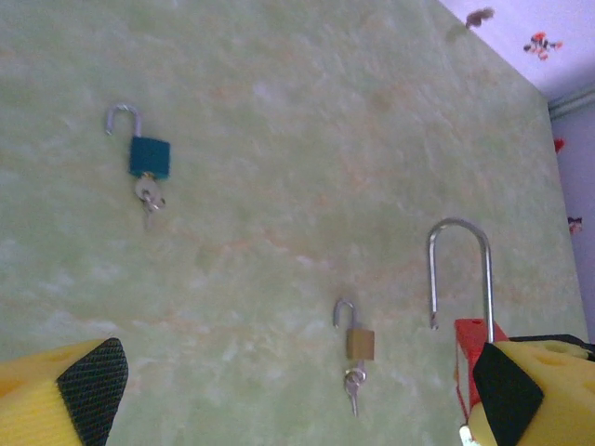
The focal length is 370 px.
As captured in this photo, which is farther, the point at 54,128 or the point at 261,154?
the point at 261,154

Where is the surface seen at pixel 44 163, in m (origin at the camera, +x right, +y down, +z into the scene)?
(-0.148, -0.035, 0.211)

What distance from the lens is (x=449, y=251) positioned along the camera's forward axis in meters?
0.422

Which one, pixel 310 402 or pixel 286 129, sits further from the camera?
pixel 286 129

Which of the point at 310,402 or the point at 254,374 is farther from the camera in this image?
the point at 310,402

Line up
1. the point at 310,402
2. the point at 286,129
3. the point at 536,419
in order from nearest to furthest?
the point at 536,419, the point at 310,402, the point at 286,129

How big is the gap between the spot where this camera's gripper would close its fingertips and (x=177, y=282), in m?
0.164

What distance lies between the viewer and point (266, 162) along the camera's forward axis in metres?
0.302

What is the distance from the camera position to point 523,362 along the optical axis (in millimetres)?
76

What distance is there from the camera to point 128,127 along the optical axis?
0.244 metres

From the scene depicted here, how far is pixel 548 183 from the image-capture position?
0.642 meters

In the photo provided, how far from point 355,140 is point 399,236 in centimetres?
10.8

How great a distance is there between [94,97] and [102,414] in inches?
8.48

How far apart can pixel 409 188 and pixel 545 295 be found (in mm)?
312

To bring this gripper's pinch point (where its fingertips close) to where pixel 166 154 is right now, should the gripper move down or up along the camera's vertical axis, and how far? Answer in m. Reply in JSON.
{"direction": "up", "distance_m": 0.076}

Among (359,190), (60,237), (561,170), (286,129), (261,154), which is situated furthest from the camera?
(561,170)

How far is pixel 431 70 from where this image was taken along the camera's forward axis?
49.6 cm

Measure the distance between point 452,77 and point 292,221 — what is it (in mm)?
380

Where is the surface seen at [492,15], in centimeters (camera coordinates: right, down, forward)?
(30.9, -33.0, 57.4)

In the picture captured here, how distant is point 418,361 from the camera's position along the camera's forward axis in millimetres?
350

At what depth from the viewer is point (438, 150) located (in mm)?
457

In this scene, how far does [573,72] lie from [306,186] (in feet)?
2.182

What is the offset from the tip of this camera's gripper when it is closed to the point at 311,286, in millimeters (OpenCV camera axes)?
(11, 22, 204)

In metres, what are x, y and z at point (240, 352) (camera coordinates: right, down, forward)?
(-0.040, 0.090, 0.252)

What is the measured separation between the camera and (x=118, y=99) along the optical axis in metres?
0.244

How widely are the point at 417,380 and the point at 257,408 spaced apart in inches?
6.74

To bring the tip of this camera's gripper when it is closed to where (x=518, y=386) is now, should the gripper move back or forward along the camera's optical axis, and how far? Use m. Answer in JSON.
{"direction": "back", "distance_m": 0.018}
